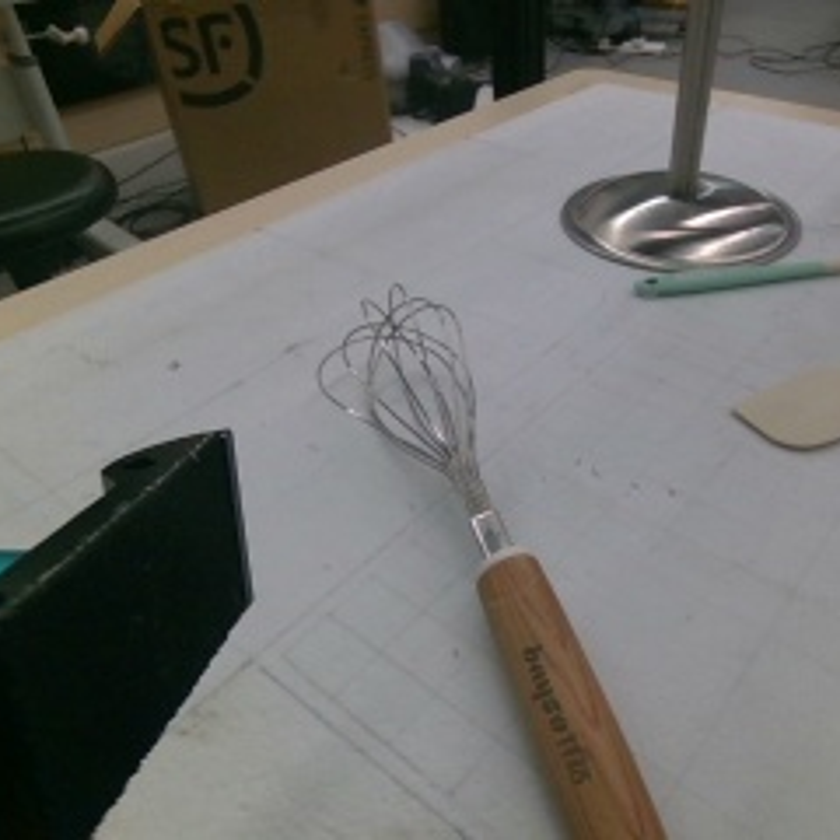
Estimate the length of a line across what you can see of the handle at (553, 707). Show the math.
True size ≈ 2.2 cm
Edge pixels: (527, 719), (601, 687)
Size in pixels = √((601 - 527)² + (719 - 687)²) = 81 px
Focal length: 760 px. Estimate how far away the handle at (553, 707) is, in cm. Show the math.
Depth = focal length · true size / size in pixels = 760 · 2.2 / 81 = 20.6 cm
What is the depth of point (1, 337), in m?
0.383
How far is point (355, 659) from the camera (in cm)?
23.7
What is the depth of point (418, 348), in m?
0.371
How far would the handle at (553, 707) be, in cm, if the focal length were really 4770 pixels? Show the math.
Depth = focal length · true size / size in pixels = 4770 · 2.2 / 81 = 129.6 cm
